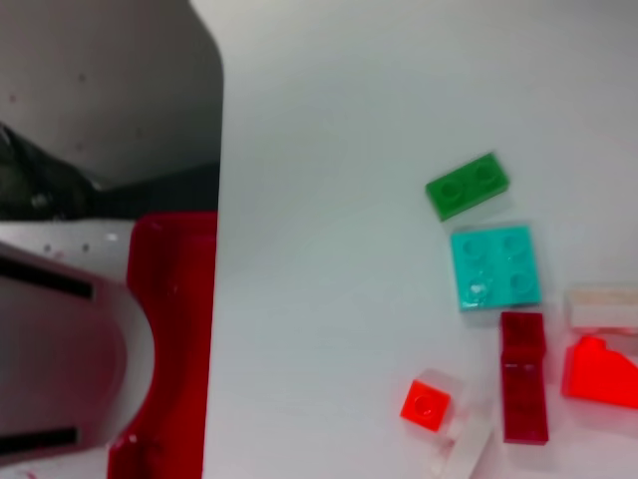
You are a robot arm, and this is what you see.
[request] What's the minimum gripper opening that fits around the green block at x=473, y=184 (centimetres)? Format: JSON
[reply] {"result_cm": 1.7}
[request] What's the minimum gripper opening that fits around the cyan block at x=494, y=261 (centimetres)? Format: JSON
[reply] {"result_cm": 3.1}
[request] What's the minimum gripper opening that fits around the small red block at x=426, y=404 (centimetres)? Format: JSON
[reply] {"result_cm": 1.5}
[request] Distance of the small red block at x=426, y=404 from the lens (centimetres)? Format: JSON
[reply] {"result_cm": 23.6}
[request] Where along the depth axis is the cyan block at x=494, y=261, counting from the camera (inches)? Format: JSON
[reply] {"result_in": 9.6}
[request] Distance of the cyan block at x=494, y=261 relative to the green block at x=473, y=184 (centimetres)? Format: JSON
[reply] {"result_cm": 3.4}
